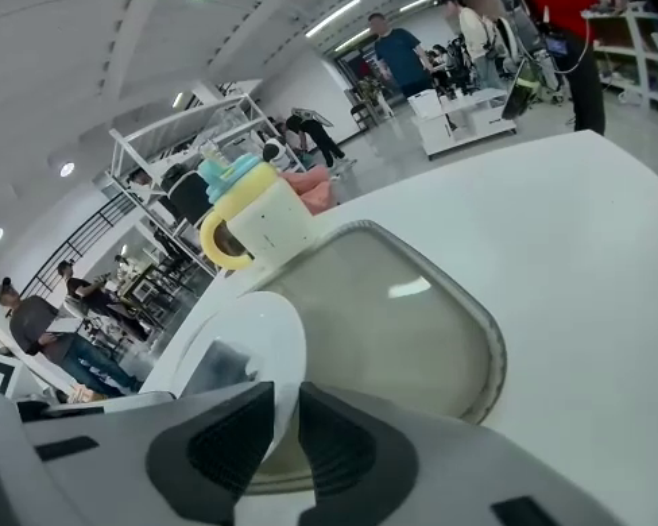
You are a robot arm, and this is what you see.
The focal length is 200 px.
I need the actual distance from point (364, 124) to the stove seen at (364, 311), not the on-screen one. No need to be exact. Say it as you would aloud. stove not found
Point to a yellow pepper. yellow pepper not found
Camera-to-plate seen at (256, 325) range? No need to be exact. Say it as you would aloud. one hundred forty-two millimetres
